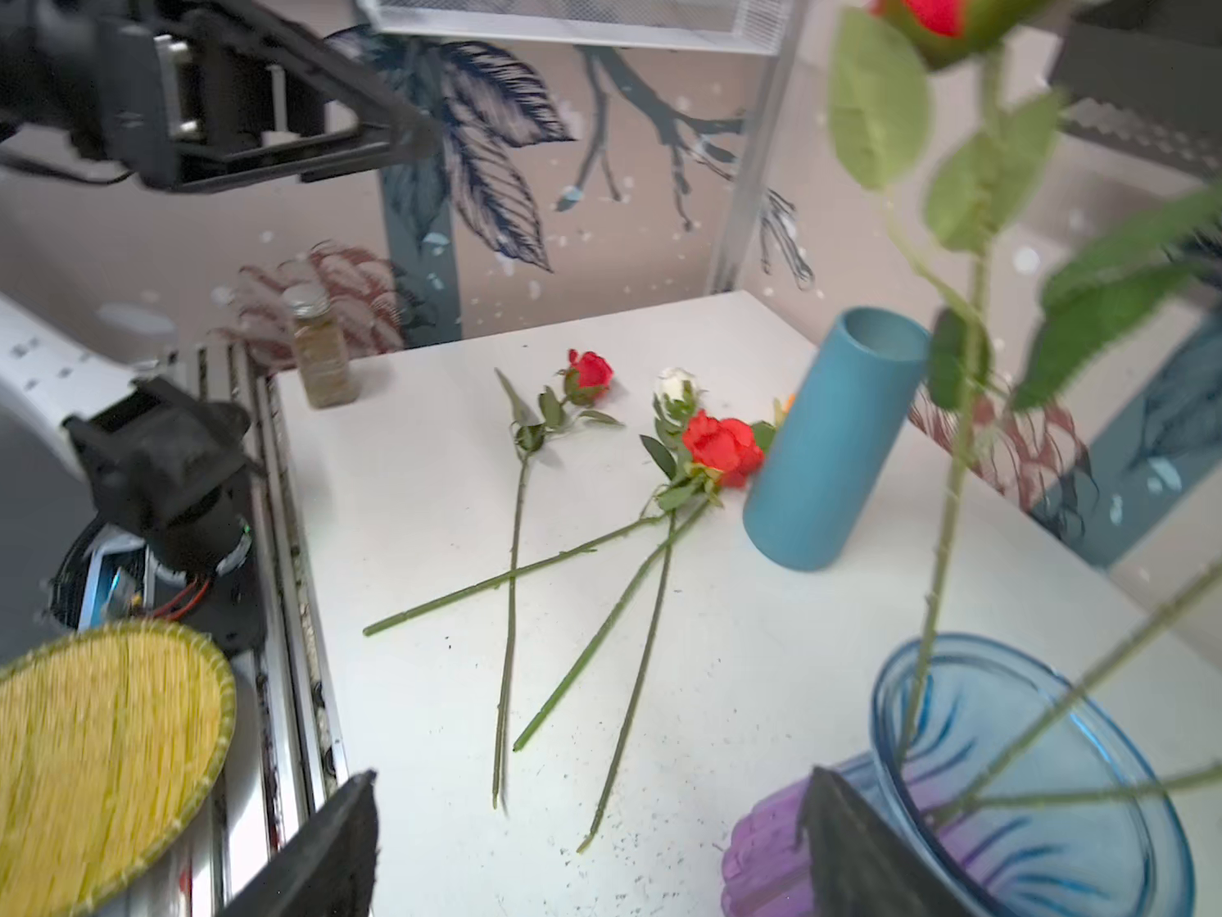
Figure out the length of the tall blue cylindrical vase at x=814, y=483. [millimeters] about 221 millimeters
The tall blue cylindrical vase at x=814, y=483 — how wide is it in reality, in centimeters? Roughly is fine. about 8 centimeters
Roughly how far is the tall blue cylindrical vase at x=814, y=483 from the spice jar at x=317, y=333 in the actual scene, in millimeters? about 496 millimeters
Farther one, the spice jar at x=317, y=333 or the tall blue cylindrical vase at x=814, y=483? the spice jar
